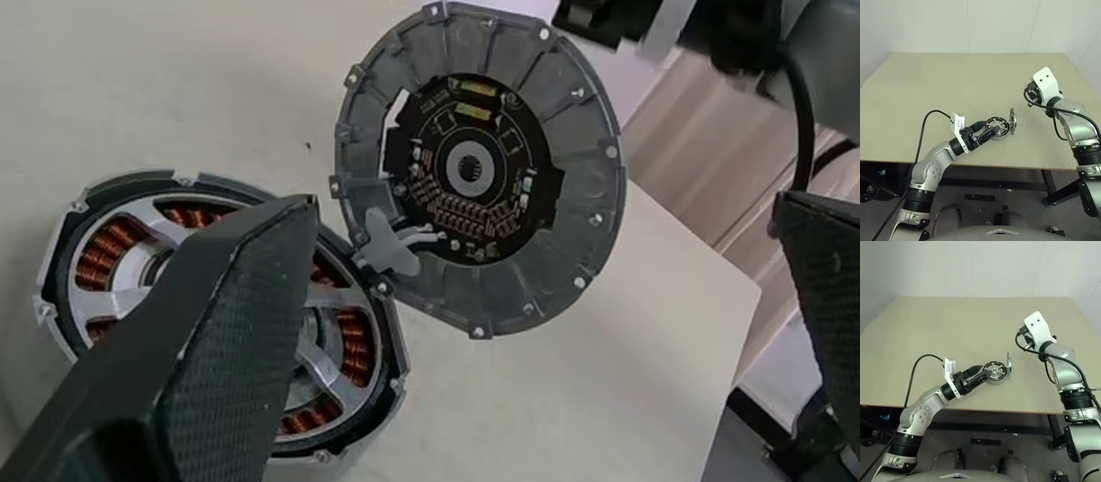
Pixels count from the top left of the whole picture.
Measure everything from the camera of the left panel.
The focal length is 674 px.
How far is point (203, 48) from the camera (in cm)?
32.6
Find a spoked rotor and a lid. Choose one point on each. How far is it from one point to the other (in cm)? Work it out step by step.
Spoked rotor: at (143, 266), depth: about 16.9 cm
Lid: at (482, 168), depth: about 17.5 cm
Offset across the image: about 9.0 cm
Depth offset = 17.5 - 16.9 = 0.6 cm
Distance = sqrt(offset across the image^2 + depth offset^2) = sqrt(9.0^2 + 0.6^2) = 9.0 cm
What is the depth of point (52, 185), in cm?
19.8
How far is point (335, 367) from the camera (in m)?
0.17
